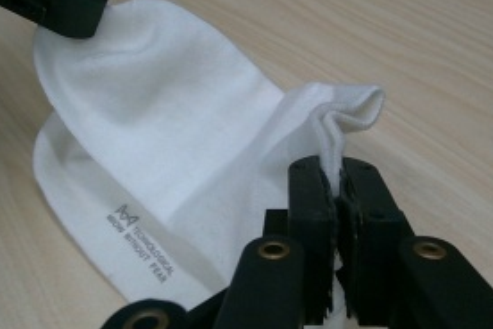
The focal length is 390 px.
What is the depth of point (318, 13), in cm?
24.6
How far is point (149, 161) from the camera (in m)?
0.18
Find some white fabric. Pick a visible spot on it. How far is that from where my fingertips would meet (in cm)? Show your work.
Where the fingertips would meet: at (326, 186), depth ~ 11.2 cm
White fabric: at (174, 134), depth ~ 17.8 cm
Ahead = object depth - fingertip depth = 17.8 - 11.2 = 6.6 cm
Right of the fingertips ~ -6.5 cm
Down from the fingertips ~ -2.0 cm
Distance = sqrt(ahead**2 + right**2 + down**2) = sqrt(6.6**2 + (-6.5)**2 + (-2.0)**2) = 9.5 cm
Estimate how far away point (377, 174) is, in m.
0.09
